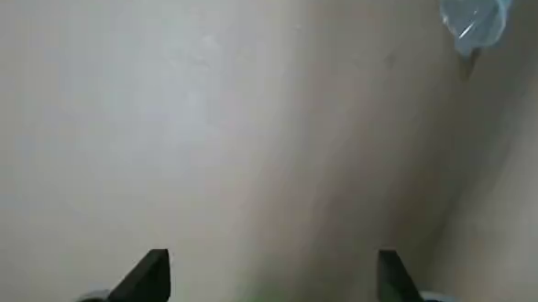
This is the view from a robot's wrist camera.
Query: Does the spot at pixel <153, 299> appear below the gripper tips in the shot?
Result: Yes.
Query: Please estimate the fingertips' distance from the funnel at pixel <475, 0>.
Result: Approx. 424 mm.
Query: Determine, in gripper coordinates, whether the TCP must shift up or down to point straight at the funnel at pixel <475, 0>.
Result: Up.
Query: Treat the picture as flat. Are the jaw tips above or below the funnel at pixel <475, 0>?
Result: Below.
